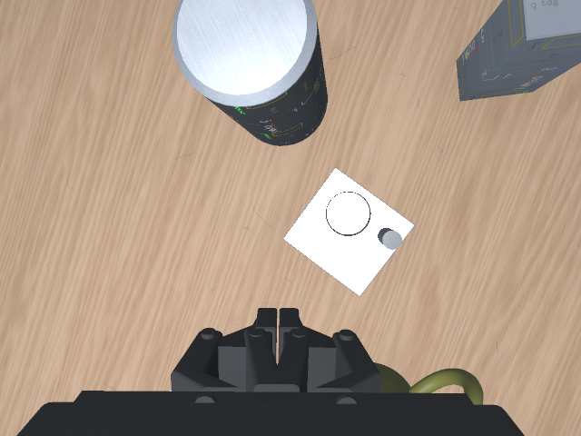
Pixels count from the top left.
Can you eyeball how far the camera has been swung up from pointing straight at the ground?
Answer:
Approximately 8°
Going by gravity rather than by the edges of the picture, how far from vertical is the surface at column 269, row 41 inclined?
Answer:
Approximately 90°
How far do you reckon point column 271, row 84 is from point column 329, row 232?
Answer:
Approximately 4.8 in
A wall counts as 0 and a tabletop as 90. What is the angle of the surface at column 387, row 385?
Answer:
Approximately 0°
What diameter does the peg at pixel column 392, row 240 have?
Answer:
Approximately 0.4 in
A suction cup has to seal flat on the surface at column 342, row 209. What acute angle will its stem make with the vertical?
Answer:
Approximately 0°
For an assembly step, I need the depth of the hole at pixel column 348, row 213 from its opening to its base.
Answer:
Approximately 0.7 in
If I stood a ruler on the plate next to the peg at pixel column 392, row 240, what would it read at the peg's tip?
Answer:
Approximately 1.3 in
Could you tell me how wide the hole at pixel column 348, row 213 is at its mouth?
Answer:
Approximately 1.2 in
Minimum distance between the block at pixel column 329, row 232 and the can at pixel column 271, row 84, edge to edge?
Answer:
Approximately 1.2 in
